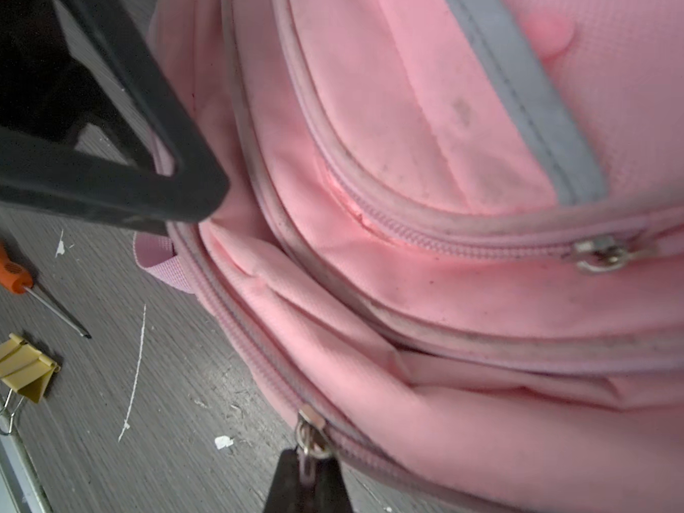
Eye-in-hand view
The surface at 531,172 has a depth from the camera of 8 cm.
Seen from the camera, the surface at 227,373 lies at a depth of 19 cm.
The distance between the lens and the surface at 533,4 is 9 cm.
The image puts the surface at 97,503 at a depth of 19 cm.
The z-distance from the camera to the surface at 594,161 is 8 cm.
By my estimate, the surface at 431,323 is 10 cm from the camera.
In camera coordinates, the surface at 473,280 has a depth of 9 cm.
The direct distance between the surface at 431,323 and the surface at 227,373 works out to 14 cm.
